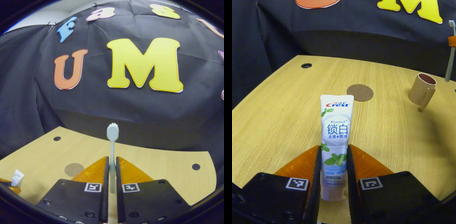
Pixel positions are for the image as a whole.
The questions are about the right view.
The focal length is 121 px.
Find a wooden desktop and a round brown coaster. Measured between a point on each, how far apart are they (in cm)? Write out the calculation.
Wooden desktop: pixel (275, 118), depth ~ 31.9 cm
Round brown coaster: pixel (360, 92), depth ~ 40.7 cm
Offset across the image ~ 27.4 cm
Depth offset = 40.7 - 31.9 = 8.8 cm
Straight-line distance = sqrt(offset across the image**2 + depth offset**2) = sqrt(27.4**2 + 8.8**2) = 28.8 cm
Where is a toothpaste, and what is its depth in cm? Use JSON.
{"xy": [336, 130], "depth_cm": 13.2}
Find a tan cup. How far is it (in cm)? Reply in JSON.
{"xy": [422, 90], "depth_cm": 31.9}
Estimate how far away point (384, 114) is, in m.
0.333
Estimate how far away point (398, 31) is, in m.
0.455
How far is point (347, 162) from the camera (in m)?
0.112
